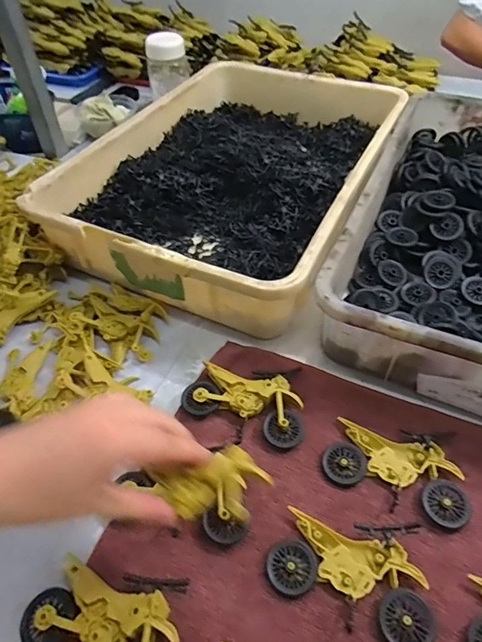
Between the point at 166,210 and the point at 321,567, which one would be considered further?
the point at 166,210

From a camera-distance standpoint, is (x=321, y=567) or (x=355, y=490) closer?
(x=321, y=567)

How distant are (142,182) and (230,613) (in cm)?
52.3

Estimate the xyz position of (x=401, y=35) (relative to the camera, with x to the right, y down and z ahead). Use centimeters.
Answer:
(61.0, -108.5, 164.5)

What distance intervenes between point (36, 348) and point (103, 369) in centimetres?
9.0

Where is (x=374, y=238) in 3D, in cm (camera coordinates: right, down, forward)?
(16.7, -10.3, 54.0)

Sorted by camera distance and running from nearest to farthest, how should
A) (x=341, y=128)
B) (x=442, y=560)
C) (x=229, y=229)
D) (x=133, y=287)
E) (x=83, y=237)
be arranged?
(x=442, y=560) → (x=83, y=237) → (x=133, y=287) → (x=229, y=229) → (x=341, y=128)

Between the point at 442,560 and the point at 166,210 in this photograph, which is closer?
the point at 442,560

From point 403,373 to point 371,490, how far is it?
0.119 metres

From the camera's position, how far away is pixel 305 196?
58.8cm

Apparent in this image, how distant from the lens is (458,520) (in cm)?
34.4

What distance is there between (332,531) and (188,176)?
49.0 cm

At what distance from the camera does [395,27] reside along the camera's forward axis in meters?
1.678

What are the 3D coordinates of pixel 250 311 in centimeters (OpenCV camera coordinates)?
(1.1, -1.1, 46.8)

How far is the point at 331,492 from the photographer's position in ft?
1.204

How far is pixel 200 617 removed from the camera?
12.26 inches

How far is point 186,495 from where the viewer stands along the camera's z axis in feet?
0.900

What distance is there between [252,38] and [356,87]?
0.280m

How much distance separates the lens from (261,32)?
2.791 ft

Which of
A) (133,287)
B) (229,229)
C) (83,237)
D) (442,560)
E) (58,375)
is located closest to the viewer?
(442,560)

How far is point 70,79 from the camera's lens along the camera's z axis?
0.955 meters

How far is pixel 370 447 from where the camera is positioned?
38.7 cm

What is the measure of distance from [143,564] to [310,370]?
8.89 inches
